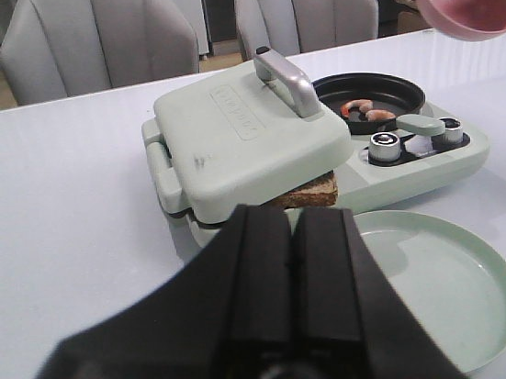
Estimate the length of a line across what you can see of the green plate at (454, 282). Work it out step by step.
True span ≈ 15.6 cm
Edges: (401, 211), (504, 347)
Span in the image = sqrt((504 - 401)^2 + (347 - 211)^2) = 171 px
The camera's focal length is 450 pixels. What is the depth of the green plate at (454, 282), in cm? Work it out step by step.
Depth = focal length * true span / span in the image = 450 * 15.6 / 171 = 41.1 cm
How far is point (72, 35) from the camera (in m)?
1.23
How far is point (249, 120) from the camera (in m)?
0.47
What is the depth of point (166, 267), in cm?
44.7
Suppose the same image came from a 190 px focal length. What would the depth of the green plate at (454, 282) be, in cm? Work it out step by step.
Depth = focal length * true span / span in the image = 190 * 15.6 / 171 = 17.3 cm
